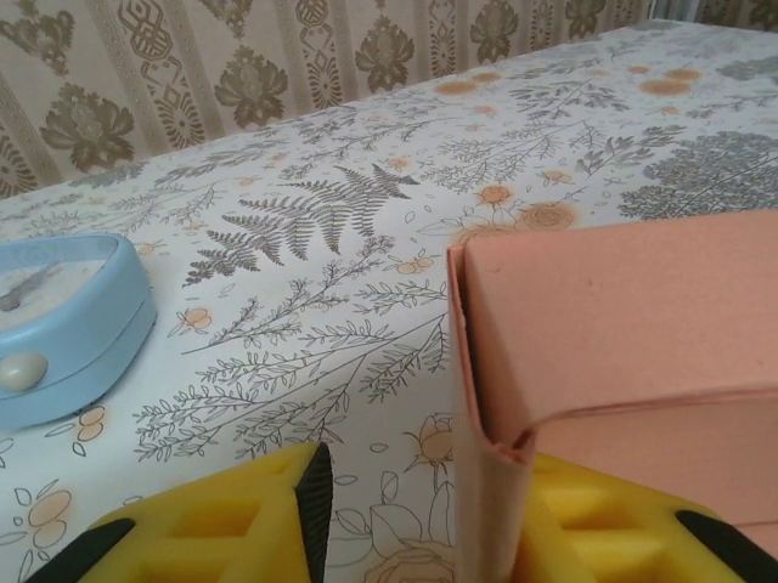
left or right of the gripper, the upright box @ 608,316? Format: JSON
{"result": "right"}
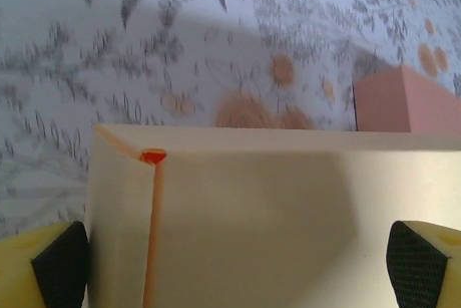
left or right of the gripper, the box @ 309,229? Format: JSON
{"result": "right"}
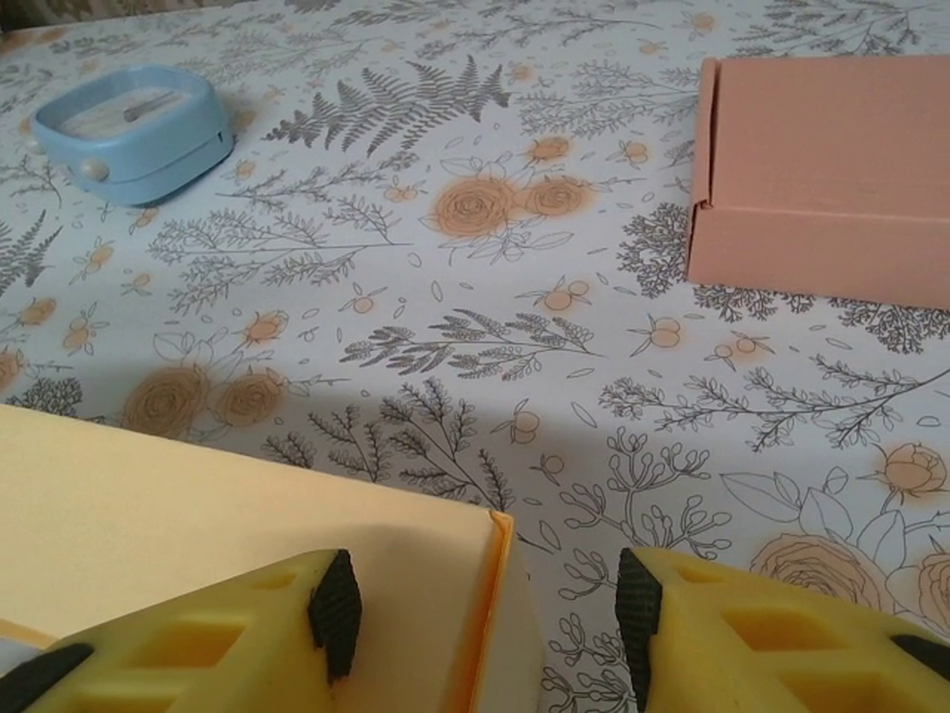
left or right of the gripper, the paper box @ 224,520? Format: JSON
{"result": "left"}
